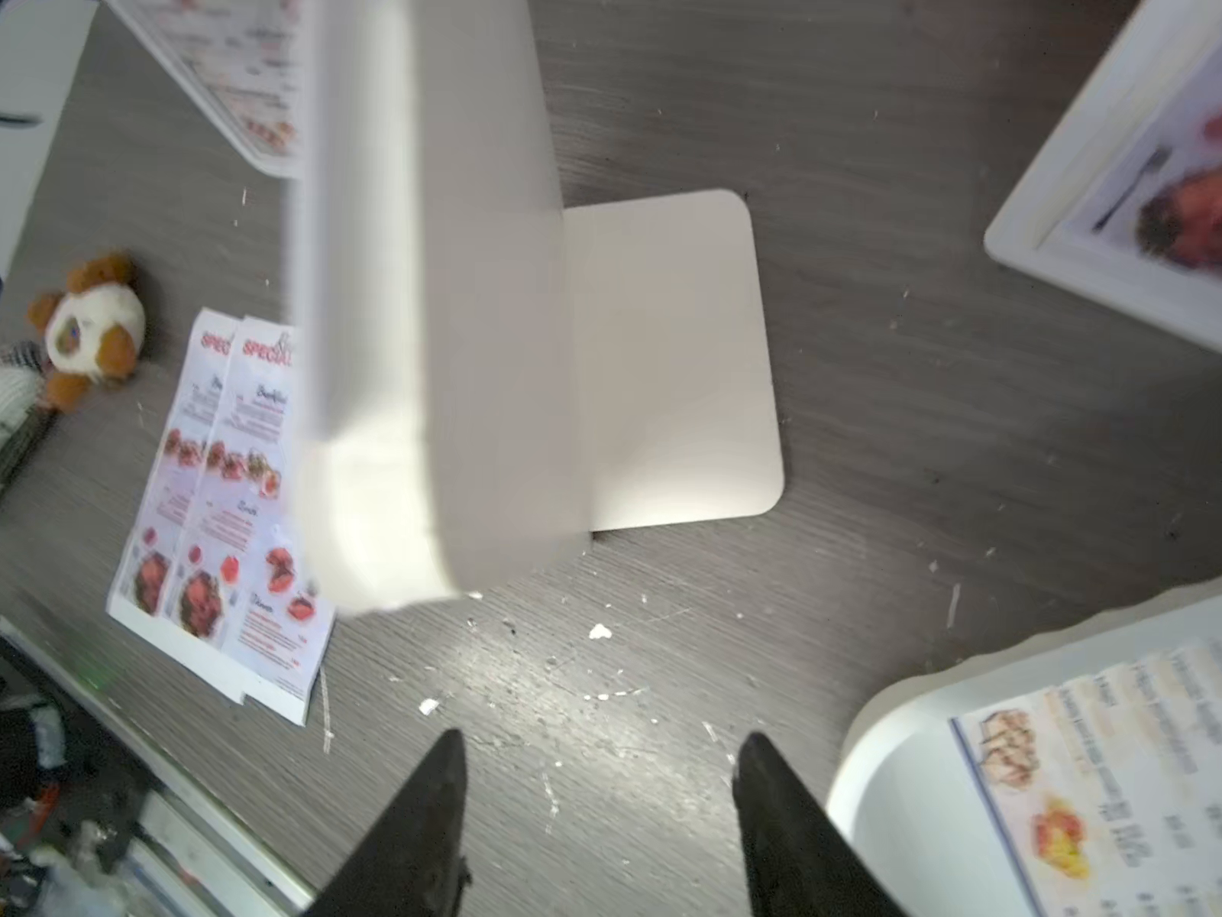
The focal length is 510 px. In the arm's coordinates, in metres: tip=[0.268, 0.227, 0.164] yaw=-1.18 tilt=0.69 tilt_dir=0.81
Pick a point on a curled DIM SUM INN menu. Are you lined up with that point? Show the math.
Curled DIM SUM INN menu: at (1178, 781)
Where the gripper would land if lowered straight down: (725, 634)
Error right in the image ≈ 0.155 m
Error up in the image ≈ -0.039 m
Image right, in the arm's axes = (cos(yaw), sin(yaw)) = (cos(-1.18), sin(-1.18)) = (0.381, -0.925)
Image up, in the arm's axes = (-sin(yaw), cos(yaw)) = (0.925, 0.381)
Move = error right × image right + error up × image up = 0.155 × (0.381, -0.925) + (-0.039) × (0.925, 0.381) = (0.023, -0.158) m
New position = tip + move = (0.268, 0.227) + (0.023, -0.158) = (0.291, 0.069) m
Distance to move = √(0.023² + (-0.158)²) = 0.160 m
Lined up (within 0.02 m)? 0.160 ≥ 0.02, so no
